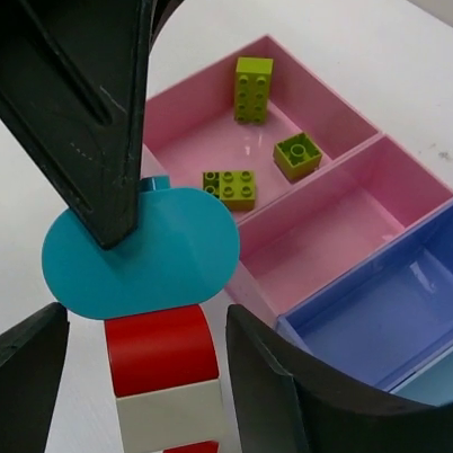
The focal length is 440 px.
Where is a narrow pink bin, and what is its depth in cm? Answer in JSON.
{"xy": [301, 242], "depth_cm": 39.1}
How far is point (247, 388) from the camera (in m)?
0.110
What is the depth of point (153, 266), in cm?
13.9
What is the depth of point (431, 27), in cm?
48.8
